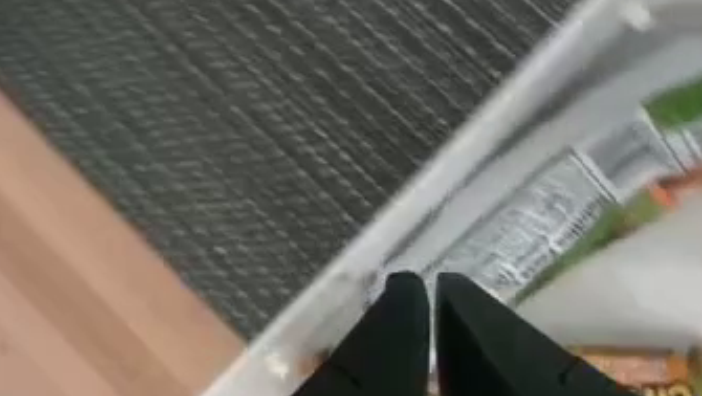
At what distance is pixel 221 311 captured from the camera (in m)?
0.24

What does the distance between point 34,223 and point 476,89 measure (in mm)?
178

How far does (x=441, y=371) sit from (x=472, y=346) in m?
0.02

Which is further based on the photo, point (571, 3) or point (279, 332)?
point (571, 3)

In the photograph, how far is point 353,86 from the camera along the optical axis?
0.704ft

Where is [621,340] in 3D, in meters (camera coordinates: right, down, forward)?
(0.077, 0.040, 0.191)

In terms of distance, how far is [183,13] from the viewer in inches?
9.07

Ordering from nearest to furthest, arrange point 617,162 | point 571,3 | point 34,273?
point 617,162 < point 571,3 < point 34,273

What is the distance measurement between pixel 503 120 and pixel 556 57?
0.01 m

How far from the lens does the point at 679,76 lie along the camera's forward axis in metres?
0.14

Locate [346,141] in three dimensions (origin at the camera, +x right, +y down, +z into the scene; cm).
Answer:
(-0.1, -1.8, 21.8)

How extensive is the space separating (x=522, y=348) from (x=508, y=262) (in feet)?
0.25

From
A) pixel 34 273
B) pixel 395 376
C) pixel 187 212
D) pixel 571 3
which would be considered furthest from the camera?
pixel 34 273

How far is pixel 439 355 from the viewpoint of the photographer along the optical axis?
0.10 m

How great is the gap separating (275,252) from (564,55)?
0.14 meters

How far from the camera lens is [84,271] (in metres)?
0.26

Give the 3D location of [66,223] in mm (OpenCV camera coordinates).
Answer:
(-108, 9, 263)

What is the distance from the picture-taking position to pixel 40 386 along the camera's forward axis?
28.1cm

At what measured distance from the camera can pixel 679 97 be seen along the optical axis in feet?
0.46

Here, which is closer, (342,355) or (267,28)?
(342,355)

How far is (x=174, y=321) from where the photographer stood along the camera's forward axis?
9.95 inches

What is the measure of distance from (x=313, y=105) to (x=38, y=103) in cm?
11.1
